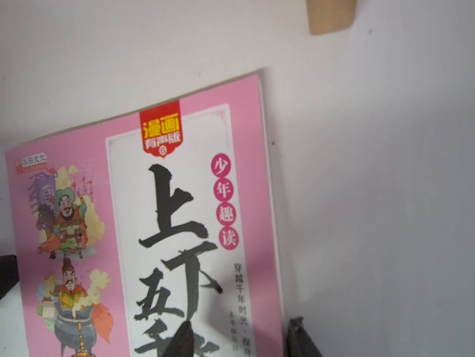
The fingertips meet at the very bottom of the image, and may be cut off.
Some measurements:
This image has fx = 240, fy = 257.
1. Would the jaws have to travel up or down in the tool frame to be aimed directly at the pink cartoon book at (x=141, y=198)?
Up.
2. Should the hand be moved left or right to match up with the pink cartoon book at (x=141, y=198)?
Left.
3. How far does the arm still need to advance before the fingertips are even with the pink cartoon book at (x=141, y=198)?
About 3.9 centimeters.
